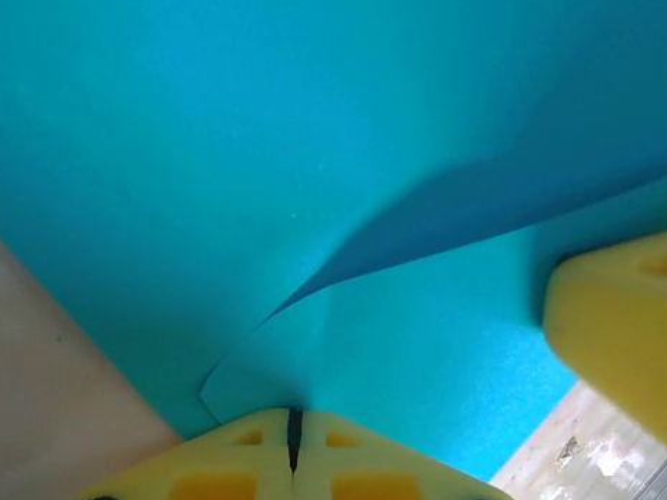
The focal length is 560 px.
**Tell me if the spot at pixel column 559, row 189 is beyond 50 millimeters from the camera.
Options: No | Yes**
Yes

**Depth estimate for the spot at pixel column 253, row 362, please.
Options: 205 millimeters | 322 millimeters | 130 millimeters | 83 millimeters**
83 millimeters

**Any idea how far the spot at pixel column 240, row 426 is from the spot at pixel column 467, row 495?
Options: 8 millimeters | 16 millimeters | 34 millimeters | 68 millimeters**
34 millimeters

**please estimate depth for the spot at pixel column 87, row 336
Options: 14 millimeters | 65 millimeters | 30 millimeters**
65 millimeters

**Could you tell me how far apart the spot at pixel column 559, row 189 and the spot at pixel column 87, row 336 really are?
Options: 334 millimeters | 89 millimeters | 172 millimeters**
89 millimeters

**how much deeper in the frame is the spot at pixel column 240, row 426 than the spot at pixel column 87, row 290**
21 millimeters

**Straight-line distance, the spot at pixel column 253, row 362 to the spot at pixel column 87, row 290?
Options: 7 millimeters | 29 millimeters | 14 millimeters | 3 millimeters**
29 millimeters

